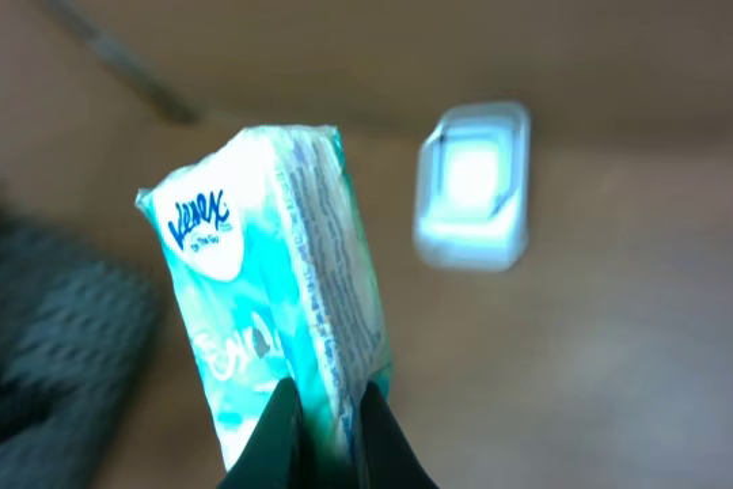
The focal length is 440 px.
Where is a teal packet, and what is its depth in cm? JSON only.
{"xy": [251, 212], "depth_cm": 8.1}
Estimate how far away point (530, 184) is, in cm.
45.6
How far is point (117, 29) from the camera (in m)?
0.644
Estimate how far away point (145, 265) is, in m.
0.696
